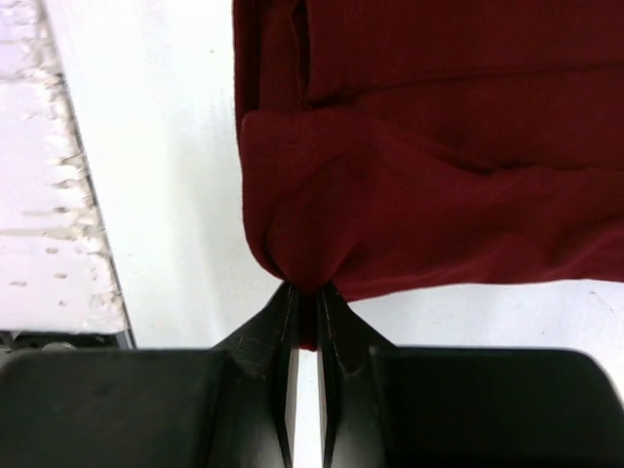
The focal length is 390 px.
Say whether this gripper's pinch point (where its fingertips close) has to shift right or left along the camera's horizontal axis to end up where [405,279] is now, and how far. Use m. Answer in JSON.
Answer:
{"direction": "right", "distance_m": 0.048}

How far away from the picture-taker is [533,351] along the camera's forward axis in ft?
0.11

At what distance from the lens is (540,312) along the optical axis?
22.8 cm

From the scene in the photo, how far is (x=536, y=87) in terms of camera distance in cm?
16.5

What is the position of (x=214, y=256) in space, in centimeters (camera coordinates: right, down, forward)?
(-5.6, 1.5, 23.0)

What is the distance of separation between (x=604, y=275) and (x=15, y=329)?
367 mm

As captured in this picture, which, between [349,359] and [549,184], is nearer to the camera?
[349,359]

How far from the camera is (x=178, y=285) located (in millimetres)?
240

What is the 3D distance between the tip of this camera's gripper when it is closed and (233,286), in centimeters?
10.0

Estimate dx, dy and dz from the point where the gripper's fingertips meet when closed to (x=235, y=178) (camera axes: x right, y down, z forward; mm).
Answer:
(-40, -50, 60)

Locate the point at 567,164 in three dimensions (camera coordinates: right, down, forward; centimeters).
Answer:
(12.1, -3.2, 17.7)

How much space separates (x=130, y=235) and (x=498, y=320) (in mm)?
228

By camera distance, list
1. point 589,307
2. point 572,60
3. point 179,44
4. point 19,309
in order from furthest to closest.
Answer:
1. point 19,309
2. point 589,307
3. point 179,44
4. point 572,60

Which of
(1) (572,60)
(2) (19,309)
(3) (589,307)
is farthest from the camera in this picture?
(2) (19,309)

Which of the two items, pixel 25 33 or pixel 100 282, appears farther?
pixel 100 282

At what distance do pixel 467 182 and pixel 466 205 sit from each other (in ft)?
0.04

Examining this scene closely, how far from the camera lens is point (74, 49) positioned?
18.8 centimetres

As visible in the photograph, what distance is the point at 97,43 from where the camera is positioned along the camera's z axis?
0.612 ft

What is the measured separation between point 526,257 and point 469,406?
0.18 meters

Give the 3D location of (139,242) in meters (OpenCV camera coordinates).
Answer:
(-0.101, 0.006, 0.230)

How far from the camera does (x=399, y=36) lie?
16.0cm

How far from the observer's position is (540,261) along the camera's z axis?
18.9 centimetres

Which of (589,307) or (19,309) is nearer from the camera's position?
(589,307)

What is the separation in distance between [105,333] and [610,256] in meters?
0.30

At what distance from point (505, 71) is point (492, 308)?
0.14 metres

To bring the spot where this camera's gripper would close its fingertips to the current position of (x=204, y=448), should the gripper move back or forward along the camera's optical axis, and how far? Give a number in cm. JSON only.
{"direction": "back", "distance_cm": 11.1}

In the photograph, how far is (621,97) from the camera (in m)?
0.17
